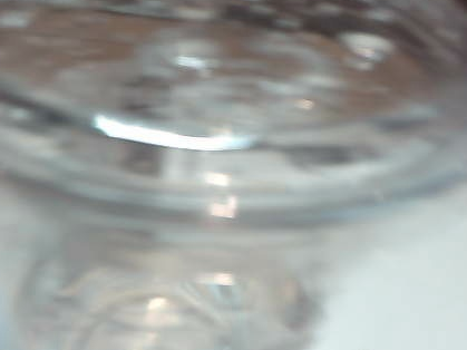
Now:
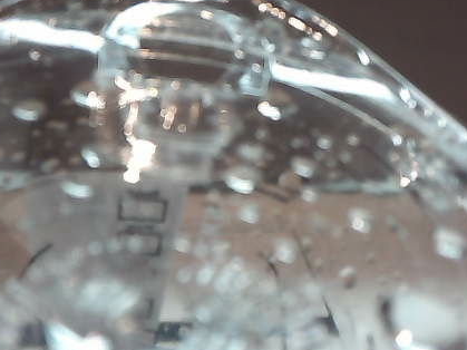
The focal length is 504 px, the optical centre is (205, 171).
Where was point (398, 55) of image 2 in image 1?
out of view
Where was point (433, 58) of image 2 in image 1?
out of view
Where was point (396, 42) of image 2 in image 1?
out of view
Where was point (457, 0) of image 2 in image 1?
out of view
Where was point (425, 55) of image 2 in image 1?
out of view
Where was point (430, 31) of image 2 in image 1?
out of view
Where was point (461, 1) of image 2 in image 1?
out of view
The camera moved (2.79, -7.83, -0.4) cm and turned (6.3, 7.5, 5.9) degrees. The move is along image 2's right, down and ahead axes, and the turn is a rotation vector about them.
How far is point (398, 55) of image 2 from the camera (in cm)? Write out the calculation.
Match in image 1: out of view, so can't triangulate
Estimated depth: about 35.0 cm
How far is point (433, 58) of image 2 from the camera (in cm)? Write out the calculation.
Match in image 1: out of view, so can't triangulate
Estimated depth: about 35.5 cm
